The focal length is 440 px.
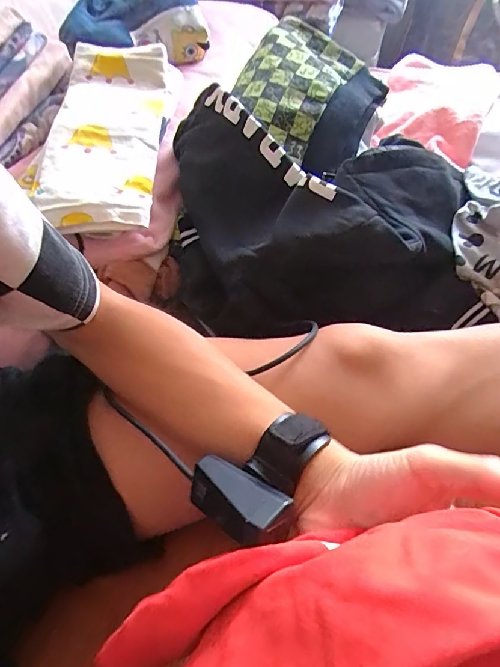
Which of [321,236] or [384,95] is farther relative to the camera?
[384,95]

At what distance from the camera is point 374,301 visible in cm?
43.7

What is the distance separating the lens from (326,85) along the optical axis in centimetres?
53.4

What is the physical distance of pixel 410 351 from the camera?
0.38 m

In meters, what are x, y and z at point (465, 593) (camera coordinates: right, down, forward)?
(0.069, 0.084, 0.141)

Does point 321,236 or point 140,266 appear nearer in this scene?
point 321,236

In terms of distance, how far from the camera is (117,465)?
0.35 metres

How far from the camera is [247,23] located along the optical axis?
84.4cm

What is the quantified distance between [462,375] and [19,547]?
0.38 metres

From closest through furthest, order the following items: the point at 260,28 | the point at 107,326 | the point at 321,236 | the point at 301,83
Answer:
the point at 107,326 < the point at 321,236 < the point at 301,83 < the point at 260,28

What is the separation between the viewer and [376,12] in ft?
4.79

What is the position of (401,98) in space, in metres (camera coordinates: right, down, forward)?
(0.285, -0.441, 0.821)

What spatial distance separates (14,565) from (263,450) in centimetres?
19.3

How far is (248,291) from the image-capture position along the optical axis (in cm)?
45.9

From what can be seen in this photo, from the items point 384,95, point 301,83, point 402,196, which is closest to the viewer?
point 402,196

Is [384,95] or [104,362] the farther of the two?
[384,95]

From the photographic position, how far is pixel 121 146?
523mm

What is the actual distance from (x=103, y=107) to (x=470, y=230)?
47.9 centimetres

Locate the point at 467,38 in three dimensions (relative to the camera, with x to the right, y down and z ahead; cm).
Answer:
(79.8, -108.5, 160.4)

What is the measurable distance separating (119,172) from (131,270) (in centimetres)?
11.2

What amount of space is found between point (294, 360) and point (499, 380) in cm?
18.7

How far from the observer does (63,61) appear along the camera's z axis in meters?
0.61

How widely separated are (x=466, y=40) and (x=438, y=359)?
5.871 ft
